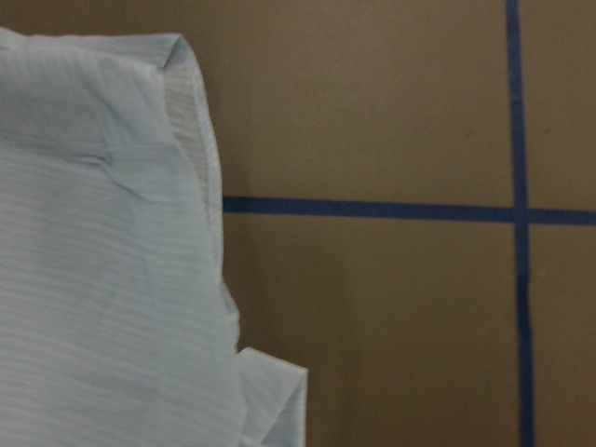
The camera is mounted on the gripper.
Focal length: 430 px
Tell me how far it is between the surface at (49,308) and the surface at (373,296). A rough figure will do. Don't use digits. Answer: Eighteen centimetres
Find the distance between the surface at (372,243) and the surface at (311,57). A rough figure will do. Don't use digits. Answer: Twelve centimetres
Is the separation between the surface at (49,308) and the camera under 50 centimetres? Answer: Yes
If I drew a straight line from the surface at (572,73) to the surface at (34,140), how long would it be? A rough figure will do. Don't use digits. Answer: Thirty-four centimetres
Does the surface at (572,73) appear closer to the camera than the surface at (34,140) in this picture? Answer: No
Where along the depth axis is the surface at (529,136), counting from the camera? A rough figure will do. Don't use digits. Answer: Twenty-eight centimetres
So how far away from us is the surface at (373,296) in this picture? A rough figure will do. Don't use digits. Answer: Twenty-five centimetres
